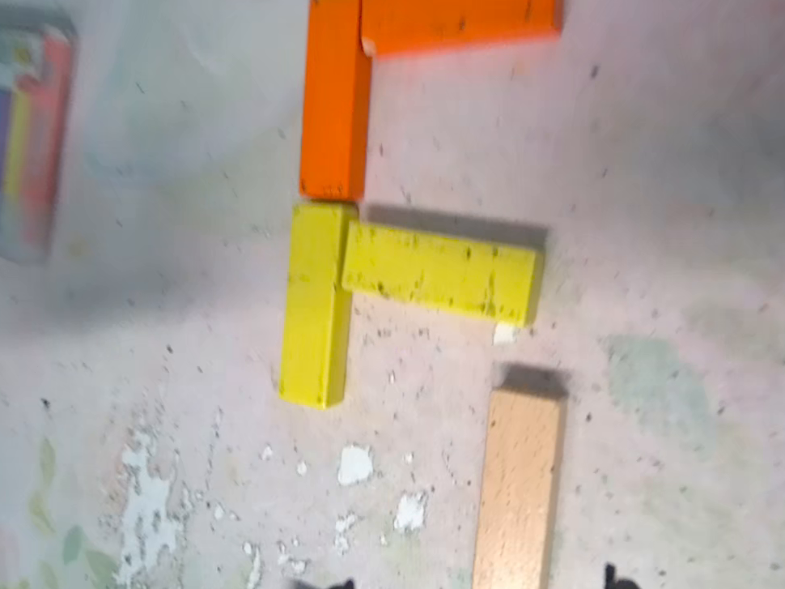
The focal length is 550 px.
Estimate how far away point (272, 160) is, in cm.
28.8
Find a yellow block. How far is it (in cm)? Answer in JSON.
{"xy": [467, 277], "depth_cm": 22.7}
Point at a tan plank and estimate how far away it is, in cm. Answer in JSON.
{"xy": [526, 419], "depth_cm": 22.0}
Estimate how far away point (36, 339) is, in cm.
37.3
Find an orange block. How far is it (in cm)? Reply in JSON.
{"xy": [488, 0], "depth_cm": 22.3}
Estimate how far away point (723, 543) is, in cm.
20.3
